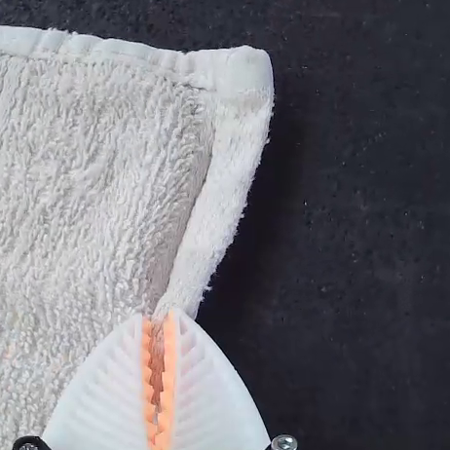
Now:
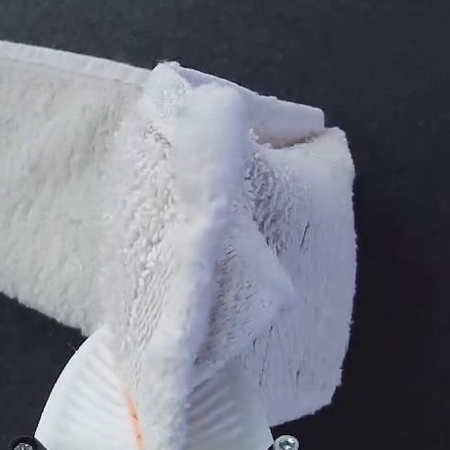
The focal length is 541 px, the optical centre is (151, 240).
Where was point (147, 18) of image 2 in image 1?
out of view
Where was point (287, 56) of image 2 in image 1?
out of view
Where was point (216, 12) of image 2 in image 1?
out of view
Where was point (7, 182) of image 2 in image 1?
out of view
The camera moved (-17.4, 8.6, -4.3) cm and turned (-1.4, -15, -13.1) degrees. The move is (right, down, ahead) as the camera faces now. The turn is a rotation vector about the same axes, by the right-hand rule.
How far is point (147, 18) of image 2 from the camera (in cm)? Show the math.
Same point in image 1: out of view, so can't triangulate
Depth ~ 22.7 cm
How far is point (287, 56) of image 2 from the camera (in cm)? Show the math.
Same point in image 1: out of view, so can't triangulate
Depth ~ 20.4 cm
